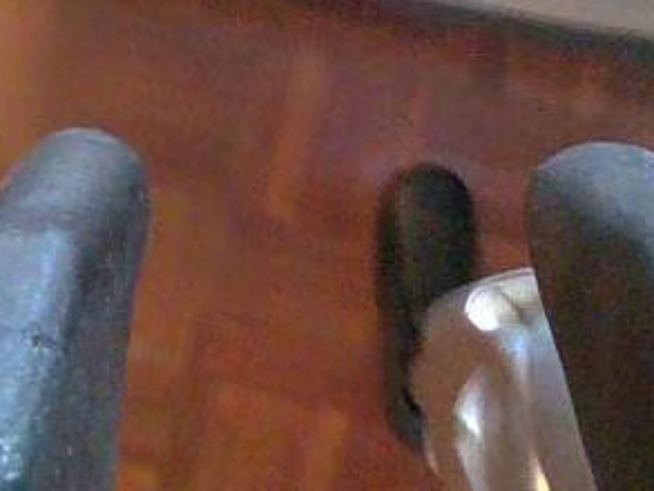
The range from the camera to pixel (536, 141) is 67 centimeters.
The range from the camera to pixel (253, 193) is 68 centimeters.
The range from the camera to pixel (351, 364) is 70 centimeters.
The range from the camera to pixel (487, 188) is 68 centimeters.
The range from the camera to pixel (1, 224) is 7 centimeters.
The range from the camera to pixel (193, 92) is 66 centimeters.
